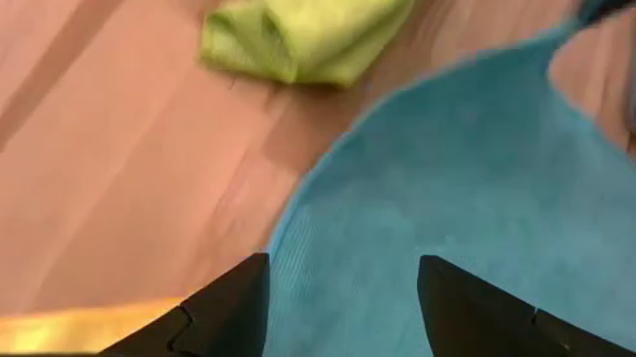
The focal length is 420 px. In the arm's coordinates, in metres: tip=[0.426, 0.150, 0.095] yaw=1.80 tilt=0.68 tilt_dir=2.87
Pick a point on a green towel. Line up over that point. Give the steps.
Green towel: at (303, 32)
Where the gripper would land: (255, 288)
Error right in the image ≈ 0.014 m
Error up in the image ≈ 0.126 m
Image right, in the arm's axes = (cos(yaw), sin(yaw)) = (cos(1.80), sin(1.80)) = (-0.227, 0.974)
Image up, in the arm's axes = (-sin(yaw), cos(yaw)) = (-0.974, -0.227)
Move = error right × image right + error up × image up = 0.014 × (-0.227, 0.974) + 0.126 × (-0.974, -0.227) = (-0.126, -0.015) m
Target = tip + move = (0.426, 0.150) + (-0.126, -0.015) = (0.300, 0.135) m
Distance to move = √((-0.126)² + (-0.015)²) = 0.127 m
Lined up before moving (within 0.02 m)? 0.127 ≥ 0.02, so no
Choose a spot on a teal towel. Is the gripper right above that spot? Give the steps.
Teal towel: at (476, 177)
Where the gripper would land: (255, 288)
Error right in the image ≈ 0.145 m
Error up in the image ≈ 0.072 m
Image right, in the arm's axes = (cos(yaw), sin(yaw)) = (cos(1.80), sin(1.80)) = (-0.227, 0.974)
Image up, in the arm's axes = (-sin(yaw), cos(yaw)) = (-0.974, -0.227)
Move = error right × image right + error up × image up = 0.145 × (-0.227, 0.974) + 0.072 × (-0.974, -0.227) = (-0.103, 0.125) m
Target = tip + move = (0.426, 0.150) + (-0.103, 0.125) = (0.323, 0.275) m
Distance to move = √((-0.103)² + 0.125²) = 0.162 m
Lined up (within 0.02 m)? 0.162 ≥ 0.02, so no
